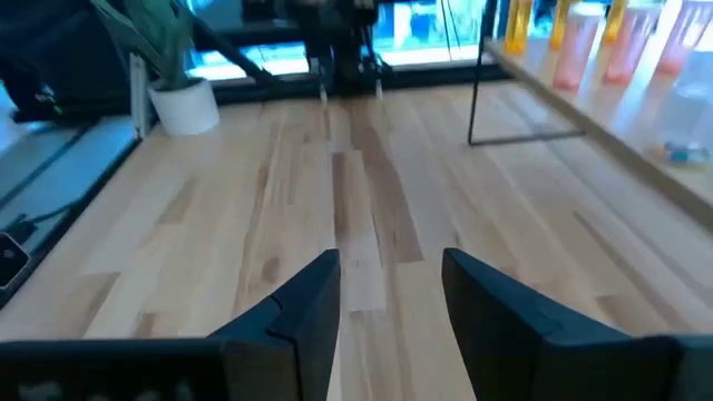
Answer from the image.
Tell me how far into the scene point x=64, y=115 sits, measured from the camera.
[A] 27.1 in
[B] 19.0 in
A
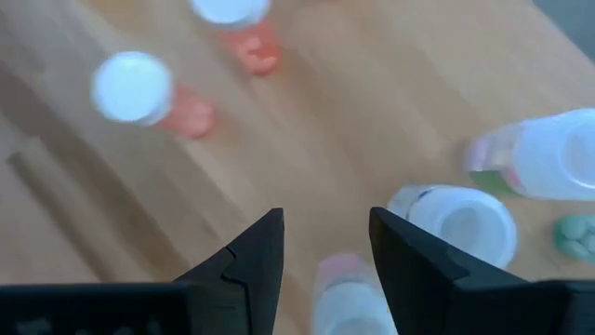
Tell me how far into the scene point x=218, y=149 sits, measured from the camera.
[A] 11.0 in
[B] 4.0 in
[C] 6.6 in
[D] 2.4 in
C
